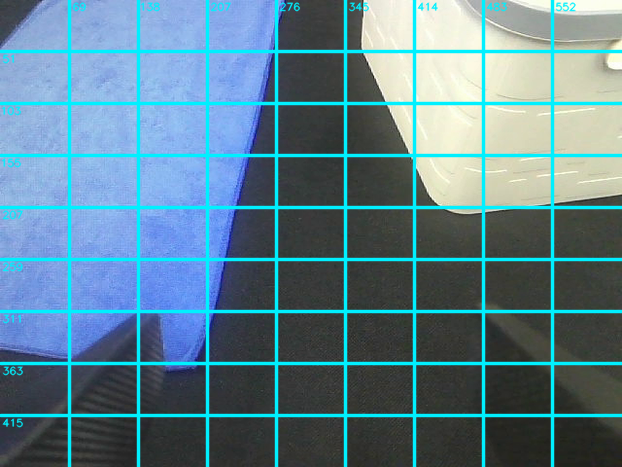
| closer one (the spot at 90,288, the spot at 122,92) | The spot at 90,288. |
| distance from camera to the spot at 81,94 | 54 cm. |
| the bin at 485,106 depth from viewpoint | 34 cm. |
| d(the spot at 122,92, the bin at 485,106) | 39 cm. |
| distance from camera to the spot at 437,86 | 39 cm. |
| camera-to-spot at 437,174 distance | 42 cm. |
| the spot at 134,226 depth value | 42 cm. |
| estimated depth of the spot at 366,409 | 33 cm. |
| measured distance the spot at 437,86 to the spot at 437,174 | 7 cm. |
